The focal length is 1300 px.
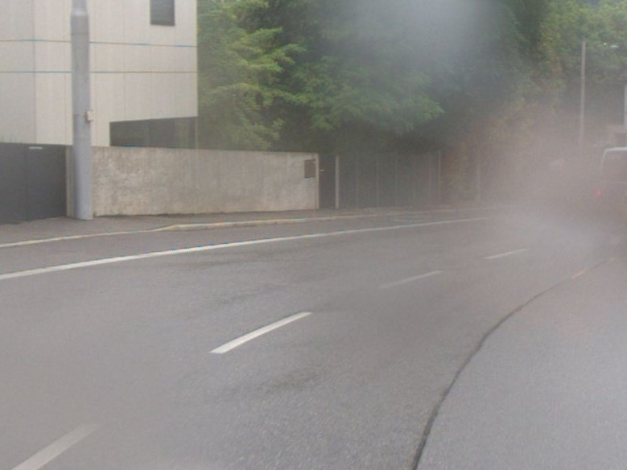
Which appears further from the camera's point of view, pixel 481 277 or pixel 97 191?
pixel 97 191

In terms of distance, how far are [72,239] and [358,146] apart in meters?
18.0

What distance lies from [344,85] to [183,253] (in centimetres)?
1713

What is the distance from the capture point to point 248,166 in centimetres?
3161

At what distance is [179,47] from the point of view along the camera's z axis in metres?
31.6

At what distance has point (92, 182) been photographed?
24.4 metres

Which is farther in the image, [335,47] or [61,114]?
[335,47]

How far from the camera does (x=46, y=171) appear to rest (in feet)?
77.4

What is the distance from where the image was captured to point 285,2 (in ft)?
125

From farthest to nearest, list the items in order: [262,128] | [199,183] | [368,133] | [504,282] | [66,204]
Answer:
[368,133] > [262,128] > [199,183] > [66,204] > [504,282]

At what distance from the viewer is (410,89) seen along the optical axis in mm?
38102

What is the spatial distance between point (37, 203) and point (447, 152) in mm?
25936

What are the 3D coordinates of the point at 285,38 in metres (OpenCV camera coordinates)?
(-0.83, -5.57, 38.41)

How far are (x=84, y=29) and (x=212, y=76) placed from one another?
11940 mm

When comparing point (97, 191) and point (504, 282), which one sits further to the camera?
point (97, 191)

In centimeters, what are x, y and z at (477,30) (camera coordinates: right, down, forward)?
(508, -606, 4015)

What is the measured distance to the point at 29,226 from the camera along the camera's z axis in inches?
894

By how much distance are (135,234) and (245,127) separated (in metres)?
11.8

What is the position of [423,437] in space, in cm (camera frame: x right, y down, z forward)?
(65, 113, 772)

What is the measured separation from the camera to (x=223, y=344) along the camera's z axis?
11255mm

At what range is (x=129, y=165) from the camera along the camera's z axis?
2643 centimetres

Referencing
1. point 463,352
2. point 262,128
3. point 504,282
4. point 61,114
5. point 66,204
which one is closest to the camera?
point 463,352

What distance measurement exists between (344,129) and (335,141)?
42 cm
